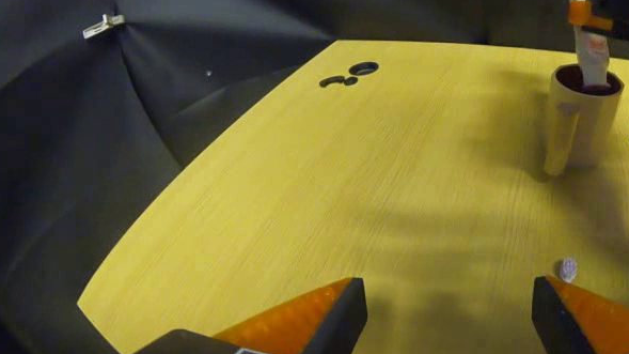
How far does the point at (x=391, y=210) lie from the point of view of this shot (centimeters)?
Looks like 31.8 cm.
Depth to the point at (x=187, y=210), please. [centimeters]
Its depth is about 39.8 cm.
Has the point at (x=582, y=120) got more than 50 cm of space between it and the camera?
no
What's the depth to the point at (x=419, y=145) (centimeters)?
Its depth is about 37.3 cm.
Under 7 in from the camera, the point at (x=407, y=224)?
no
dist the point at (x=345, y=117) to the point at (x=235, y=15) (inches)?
Looks like 14.7 in.
